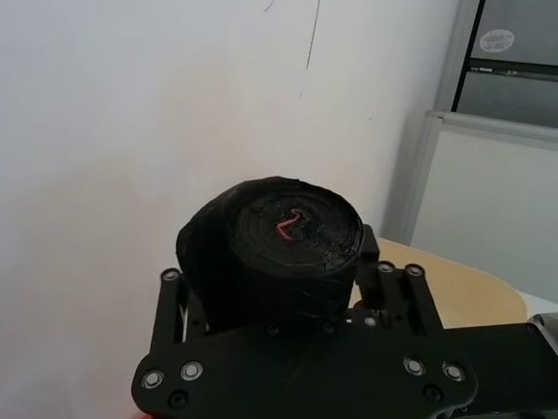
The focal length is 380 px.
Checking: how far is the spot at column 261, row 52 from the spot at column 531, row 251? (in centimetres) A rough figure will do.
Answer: 89 cm
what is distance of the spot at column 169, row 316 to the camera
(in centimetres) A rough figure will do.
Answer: 14 cm
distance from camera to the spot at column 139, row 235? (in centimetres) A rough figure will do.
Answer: 28 cm
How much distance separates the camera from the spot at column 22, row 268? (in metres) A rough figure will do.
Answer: 0.21 m
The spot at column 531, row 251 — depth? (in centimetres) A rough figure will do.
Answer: 91 cm
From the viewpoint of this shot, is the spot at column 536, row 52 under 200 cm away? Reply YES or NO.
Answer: YES
